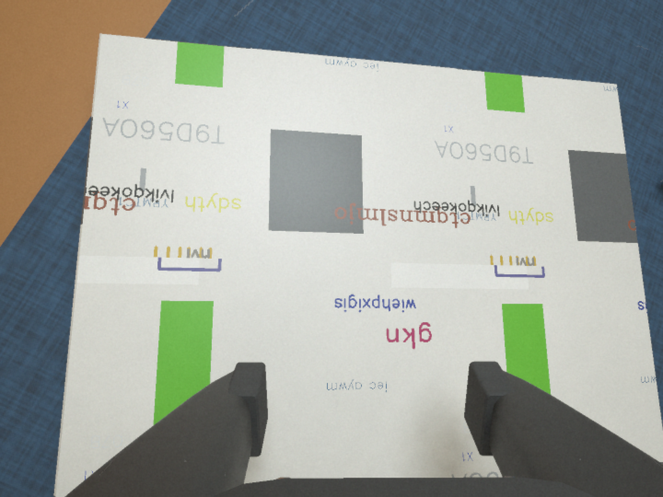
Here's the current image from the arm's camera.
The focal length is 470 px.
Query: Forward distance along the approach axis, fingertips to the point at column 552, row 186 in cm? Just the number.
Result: 6.7
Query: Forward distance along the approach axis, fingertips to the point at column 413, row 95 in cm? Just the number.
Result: 7.5
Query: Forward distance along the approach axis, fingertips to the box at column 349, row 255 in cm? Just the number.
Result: 4.1
